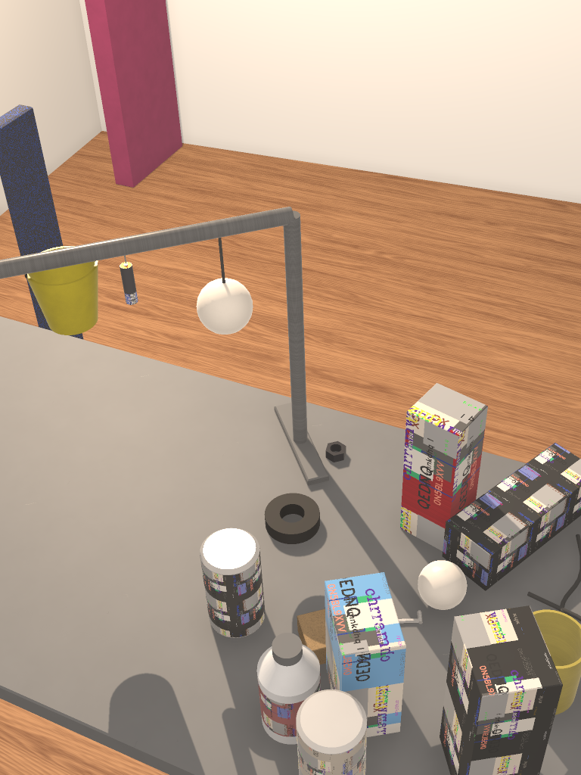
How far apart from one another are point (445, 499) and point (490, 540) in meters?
0.070

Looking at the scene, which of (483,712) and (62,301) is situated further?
(62,301)

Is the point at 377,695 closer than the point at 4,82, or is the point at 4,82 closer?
the point at 377,695

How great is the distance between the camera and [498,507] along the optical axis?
1158 mm

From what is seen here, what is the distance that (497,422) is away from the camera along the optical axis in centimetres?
267.1

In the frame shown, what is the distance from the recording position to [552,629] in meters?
1.032

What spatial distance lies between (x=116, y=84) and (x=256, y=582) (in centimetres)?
284.4

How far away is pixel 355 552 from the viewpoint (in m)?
1.198

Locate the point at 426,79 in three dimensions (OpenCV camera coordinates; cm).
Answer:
(49.4, -112.2, 349.3)

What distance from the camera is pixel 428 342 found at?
2959 mm

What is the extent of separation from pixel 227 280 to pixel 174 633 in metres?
0.419

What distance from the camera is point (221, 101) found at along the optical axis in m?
3.873

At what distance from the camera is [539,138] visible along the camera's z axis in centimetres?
347.3

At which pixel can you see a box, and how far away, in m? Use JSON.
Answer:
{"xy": [515, 517], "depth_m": 1.145}

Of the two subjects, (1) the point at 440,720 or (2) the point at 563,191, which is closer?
(1) the point at 440,720

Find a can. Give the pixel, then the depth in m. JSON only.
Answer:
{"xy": [233, 582], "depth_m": 1.038}

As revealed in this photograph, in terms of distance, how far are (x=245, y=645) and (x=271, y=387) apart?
5.728 ft

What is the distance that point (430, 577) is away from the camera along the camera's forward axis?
1100mm

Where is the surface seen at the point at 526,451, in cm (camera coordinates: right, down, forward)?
(63.4, 17.2, 258.1)
